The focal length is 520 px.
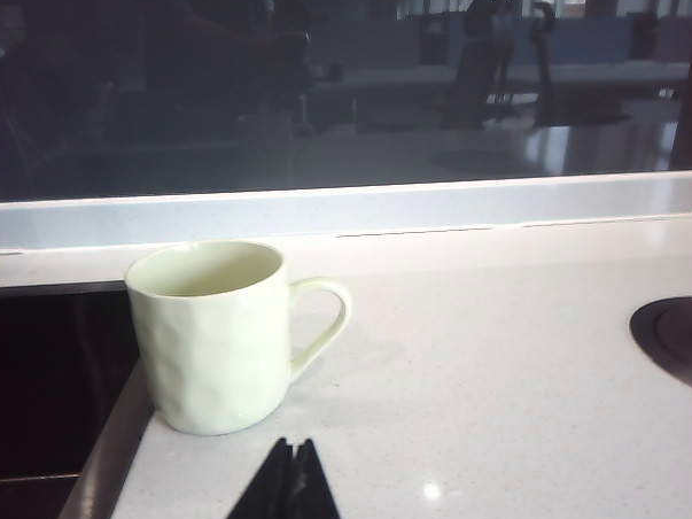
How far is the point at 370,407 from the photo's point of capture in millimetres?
322

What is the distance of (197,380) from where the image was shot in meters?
0.28

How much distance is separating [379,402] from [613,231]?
1.429 feet

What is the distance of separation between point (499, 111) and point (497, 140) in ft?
0.11

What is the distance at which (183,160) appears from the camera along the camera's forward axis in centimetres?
59.4

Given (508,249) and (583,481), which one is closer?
(583,481)

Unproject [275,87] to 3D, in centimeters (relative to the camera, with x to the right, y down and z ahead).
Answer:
(-7.7, -18.9, 57.6)

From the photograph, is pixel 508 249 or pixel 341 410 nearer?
pixel 341 410

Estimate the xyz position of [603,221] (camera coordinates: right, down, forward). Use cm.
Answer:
(31.8, -4.8, 64.9)

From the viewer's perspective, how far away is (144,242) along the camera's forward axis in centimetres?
60.4

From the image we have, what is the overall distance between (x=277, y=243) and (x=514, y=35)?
35.4cm

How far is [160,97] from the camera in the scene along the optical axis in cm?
56.7

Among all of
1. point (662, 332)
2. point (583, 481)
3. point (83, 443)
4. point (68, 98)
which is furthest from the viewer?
point (68, 98)

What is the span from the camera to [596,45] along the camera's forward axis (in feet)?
1.95

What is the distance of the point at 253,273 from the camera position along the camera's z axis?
1.092 ft

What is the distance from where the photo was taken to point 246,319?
10.80 inches

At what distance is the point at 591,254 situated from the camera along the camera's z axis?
55.5 centimetres

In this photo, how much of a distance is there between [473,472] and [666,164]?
0.56 metres

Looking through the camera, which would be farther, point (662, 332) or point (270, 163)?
point (270, 163)

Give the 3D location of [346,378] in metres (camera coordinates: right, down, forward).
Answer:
(0.000, 0.080, 0.351)

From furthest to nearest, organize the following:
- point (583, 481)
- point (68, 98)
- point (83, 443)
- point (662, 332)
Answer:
1. point (68, 98)
2. point (662, 332)
3. point (83, 443)
4. point (583, 481)

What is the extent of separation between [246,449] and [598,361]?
0.808 ft

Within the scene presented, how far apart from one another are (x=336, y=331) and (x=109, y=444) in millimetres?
143
